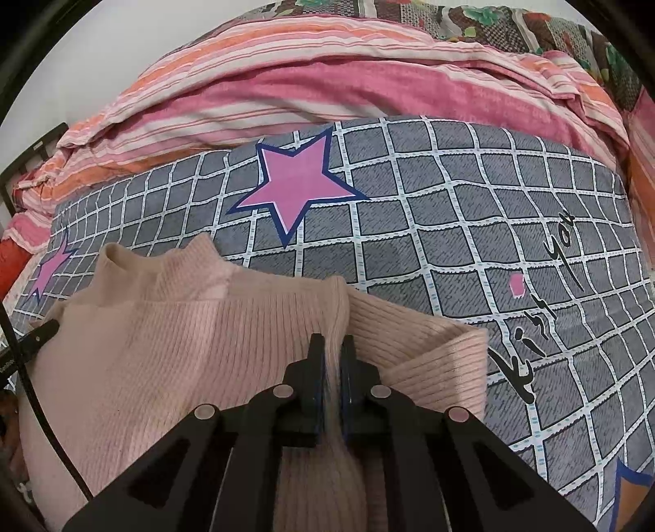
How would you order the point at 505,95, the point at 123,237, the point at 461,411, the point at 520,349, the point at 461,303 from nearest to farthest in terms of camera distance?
the point at 461,411 < the point at 520,349 < the point at 461,303 < the point at 505,95 < the point at 123,237

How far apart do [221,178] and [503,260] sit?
27.2 cm

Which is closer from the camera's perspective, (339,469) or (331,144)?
(339,469)

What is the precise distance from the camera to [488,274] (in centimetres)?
14.5

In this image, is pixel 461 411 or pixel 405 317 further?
pixel 405 317

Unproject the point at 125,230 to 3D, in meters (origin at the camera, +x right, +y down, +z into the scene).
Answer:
(-0.268, -0.063, 0.241)

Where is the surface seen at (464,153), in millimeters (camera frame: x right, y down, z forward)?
(120, -113, 185)

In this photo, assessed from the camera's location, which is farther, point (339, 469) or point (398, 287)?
point (398, 287)

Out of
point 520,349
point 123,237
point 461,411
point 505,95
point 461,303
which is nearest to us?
point 461,411

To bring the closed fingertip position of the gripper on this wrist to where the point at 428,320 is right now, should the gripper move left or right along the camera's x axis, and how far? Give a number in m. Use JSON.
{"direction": "right", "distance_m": 0.047}

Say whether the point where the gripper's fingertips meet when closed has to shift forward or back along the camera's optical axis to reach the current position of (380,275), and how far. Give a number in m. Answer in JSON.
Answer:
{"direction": "forward", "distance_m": 0.029}

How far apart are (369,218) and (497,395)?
5.87 inches

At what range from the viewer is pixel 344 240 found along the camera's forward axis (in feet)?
0.60

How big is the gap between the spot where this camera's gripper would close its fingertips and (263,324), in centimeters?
4.0

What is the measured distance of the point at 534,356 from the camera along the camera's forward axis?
102 millimetres

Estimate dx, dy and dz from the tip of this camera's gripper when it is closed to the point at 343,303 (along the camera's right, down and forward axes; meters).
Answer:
(0.005, -0.024, 0.000)

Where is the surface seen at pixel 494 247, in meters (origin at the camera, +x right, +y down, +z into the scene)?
(0.118, -0.023, 0.156)

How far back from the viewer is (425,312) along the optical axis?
0.14m

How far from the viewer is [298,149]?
0.22m

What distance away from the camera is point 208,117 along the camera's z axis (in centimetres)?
22.9

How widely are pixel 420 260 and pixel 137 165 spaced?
39.9 centimetres

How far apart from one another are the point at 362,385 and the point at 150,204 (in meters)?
0.31

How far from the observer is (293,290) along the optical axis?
0.14 metres

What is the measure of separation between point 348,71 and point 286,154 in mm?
111

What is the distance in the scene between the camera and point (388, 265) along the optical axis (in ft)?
0.53

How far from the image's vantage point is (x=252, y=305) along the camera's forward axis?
0.14 m

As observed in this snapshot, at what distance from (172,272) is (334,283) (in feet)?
0.44
